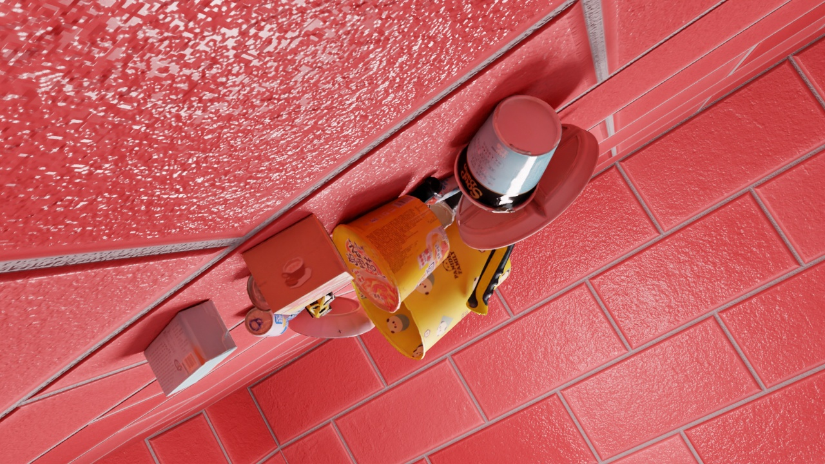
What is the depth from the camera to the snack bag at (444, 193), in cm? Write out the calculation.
Edges: (425, 202), (458, 185)
Physical span across the line of sight ≈ 5.6 cm
Span in the image = sqrt((458 - 425)^2 + (202 - 185)^2) = 37 px
Focal length ≈ 590 px
Depth = focal length * physical span / span in the image = 590 * 5.6 / 37 = 89.3 cm
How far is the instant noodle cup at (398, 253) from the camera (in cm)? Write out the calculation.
Edges: (348, 272), (442, 224)
Physical span across the line of sight ≈ 14.3 cm
Span in the image = sqrt((442 - 348)^2 + (272 - 224)^2) = 106 px
Depth = focal length * physical span / span in the image = 590 * 14.3 / 106 = 79.6 cm
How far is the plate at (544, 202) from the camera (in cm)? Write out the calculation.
Edges: (462, 240), (597, 141)
Physical span across the line of sight ≈ 23.3 cm
Span in the image = sqrt((597 - 462)^2 + (240 - 141)^2) = 167 px
Depth = focal length * physical span / span in the image = 590 * 23.3 / 167 = 82.3 cm
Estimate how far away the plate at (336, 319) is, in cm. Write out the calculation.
Edges: (293, 331), (360, 305)
Physical span across the line of sight ≈ 15.4 cm
Span in the image = sqrt((360 - 293)^2 + (331 - 305)^2) = 72 px
Depth = focal length * physical span / span in the image = 590 * 15.4 / 72 = 126.2 cm
